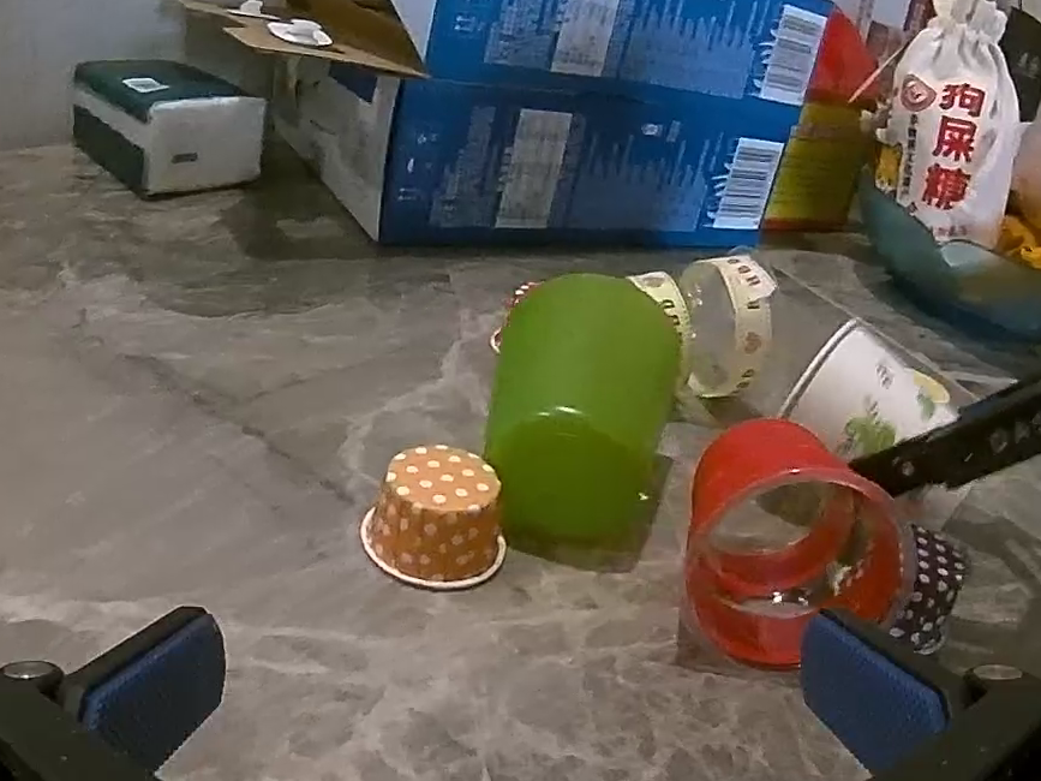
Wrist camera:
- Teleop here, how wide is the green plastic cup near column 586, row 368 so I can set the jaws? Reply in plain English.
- 6.1 centimetres or so.
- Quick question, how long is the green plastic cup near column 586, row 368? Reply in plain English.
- Estimated 10.1 centimetres.
